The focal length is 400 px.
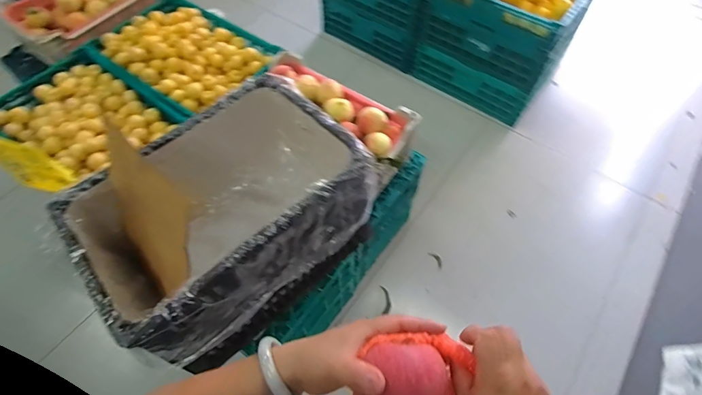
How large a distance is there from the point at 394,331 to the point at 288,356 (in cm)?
10.1

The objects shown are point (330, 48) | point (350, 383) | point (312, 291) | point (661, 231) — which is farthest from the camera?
point (330, 48)

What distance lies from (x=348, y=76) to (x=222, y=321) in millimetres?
1622

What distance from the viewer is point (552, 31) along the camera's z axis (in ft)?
4.54

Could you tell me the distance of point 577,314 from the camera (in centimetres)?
135.2

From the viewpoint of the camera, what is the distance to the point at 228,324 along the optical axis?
27.59 inches

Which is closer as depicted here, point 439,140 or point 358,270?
point 358,270

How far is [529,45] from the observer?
143.8cm

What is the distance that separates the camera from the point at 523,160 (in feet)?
5.49

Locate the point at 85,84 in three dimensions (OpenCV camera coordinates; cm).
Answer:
(-91.2, -38.9, 136.3)

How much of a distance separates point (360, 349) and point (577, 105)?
231.1 cm

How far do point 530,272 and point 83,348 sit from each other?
1.62 m

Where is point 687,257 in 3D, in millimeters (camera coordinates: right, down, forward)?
(1048, 185, 1237)

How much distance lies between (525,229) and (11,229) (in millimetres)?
2061

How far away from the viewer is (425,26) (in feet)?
5.39

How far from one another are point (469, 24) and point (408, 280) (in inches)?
39.79

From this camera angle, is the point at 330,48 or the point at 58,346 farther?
the point at 330,48

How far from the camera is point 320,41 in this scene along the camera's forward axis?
6.851 feet

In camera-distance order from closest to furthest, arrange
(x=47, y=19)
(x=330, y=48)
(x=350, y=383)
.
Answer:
(x=350, y=383), (x=47, y=19), (x=330, y=48)

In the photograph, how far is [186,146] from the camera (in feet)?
2.57

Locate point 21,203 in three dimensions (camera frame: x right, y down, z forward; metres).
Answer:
(-1.391, 0.027, 1.675)

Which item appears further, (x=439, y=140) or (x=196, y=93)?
(x=439, y=140)

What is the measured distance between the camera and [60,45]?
1.43 m
